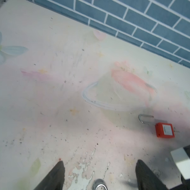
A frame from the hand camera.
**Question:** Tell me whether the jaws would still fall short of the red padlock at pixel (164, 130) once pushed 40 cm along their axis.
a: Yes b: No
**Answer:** b

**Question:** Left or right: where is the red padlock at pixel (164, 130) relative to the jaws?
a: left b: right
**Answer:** b

